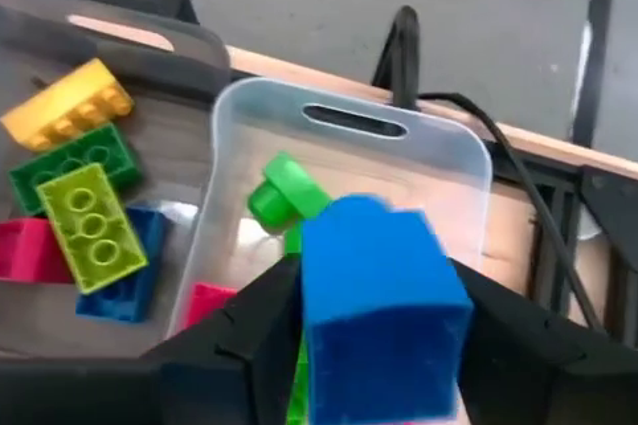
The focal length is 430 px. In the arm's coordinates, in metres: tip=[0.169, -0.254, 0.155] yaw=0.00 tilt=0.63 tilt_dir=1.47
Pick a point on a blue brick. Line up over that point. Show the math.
Blue brick: pixel (376, 310)
Spot straight below the gripper: (371, 272)
Gap right in the image ≈ -0.004 m
Gap up in the image ≈ -0.010 m
Image right, in the arm's axes = (cos(yaw), sin(yaw)) = (cos(0.00), sin(0.00)) = (1.000, 0.000)
Image up, in the arm's axes = (-sin(yaw), cos(yaw)) = (0.000, 1.000)
Move = gap right × image right + gap up × image up = -0.004 × (1.000, 0.000) + (-0.010) × (0.000, 1.000) = (-0.004, -0.010) m
Goal = tip + move = (0.169, -0.254) + (-0.004, -0.010) = (0.165, -0.264) m
Length of the move = √((-0.004)² + (-0.010)²) = 0.011 m
Lined up to begin with (within 0.02 m)? 0.011 < 0.02, so yes
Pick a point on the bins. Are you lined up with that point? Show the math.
Bins: pixel (356, 144)
Spot straight below the gripper: (371, 272)
Gap right in the image ≈ 0.017 m (measured parallel to the ground, though from here the point appears left of the landing spot)
Gap up in the image ≈ 0.094 m
Image right, in the arm's axes = (cos(yaw), sin(yaw)) = (cos(0.00), sin(0.00)) = (1.000, 0.000)
Image up, in the arm's axes = (-sin(yaw), cos(yaw)) = (0.000, 1.000)
Move = gap right × image right + gap up × image up = 0.017 × (1.000, 0.000) + 0.094 × (0.000, 1.000) = (0.017, 0.094) m
Goal = tip + move = (0.169, -0.254) + (0.017, 0.094) = (0.186, -0.160) m
Length of the move = √(0.017² + 0.094²) = 0.096 m
Lined up (within 0.02 m)? 0.096 ≥ 0.02, so no
